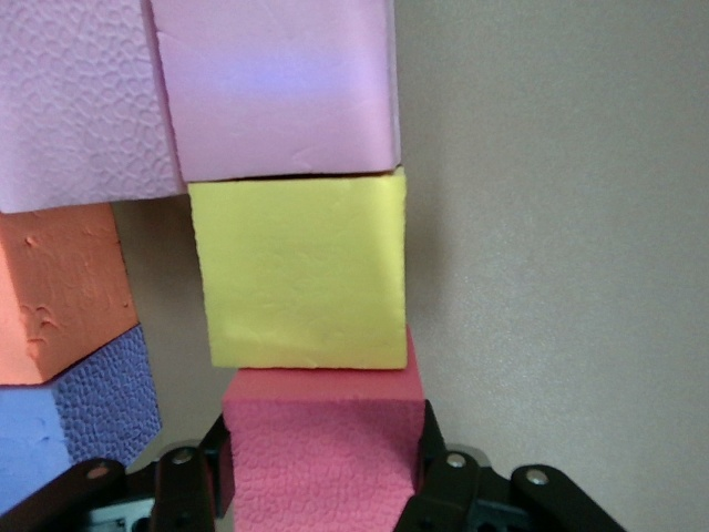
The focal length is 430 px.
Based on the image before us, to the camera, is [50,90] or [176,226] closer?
[50,90]

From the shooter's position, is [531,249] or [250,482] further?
[531,249]

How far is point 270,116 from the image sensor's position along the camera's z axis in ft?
0.372

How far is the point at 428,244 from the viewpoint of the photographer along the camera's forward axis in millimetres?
180

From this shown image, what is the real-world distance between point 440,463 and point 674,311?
5.13 inches

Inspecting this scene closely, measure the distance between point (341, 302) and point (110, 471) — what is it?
0.073 metres

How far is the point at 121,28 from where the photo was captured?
0.367 ft

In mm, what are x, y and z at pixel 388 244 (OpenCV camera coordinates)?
(9, -7, 122)

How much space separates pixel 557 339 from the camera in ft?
0.607

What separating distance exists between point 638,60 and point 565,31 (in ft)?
0.093

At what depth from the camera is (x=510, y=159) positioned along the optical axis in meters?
0.167

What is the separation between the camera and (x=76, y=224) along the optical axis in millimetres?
172

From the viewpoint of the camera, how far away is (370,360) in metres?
0.136

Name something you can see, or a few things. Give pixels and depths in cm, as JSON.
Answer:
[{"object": "red block", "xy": [327, 460], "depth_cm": 13.6}]

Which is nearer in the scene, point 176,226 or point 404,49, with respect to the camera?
point 404,49

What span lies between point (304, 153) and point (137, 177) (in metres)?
0.049

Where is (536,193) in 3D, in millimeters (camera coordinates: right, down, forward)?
(71, -31, 170)

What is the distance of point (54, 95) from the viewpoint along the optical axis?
0.118 m
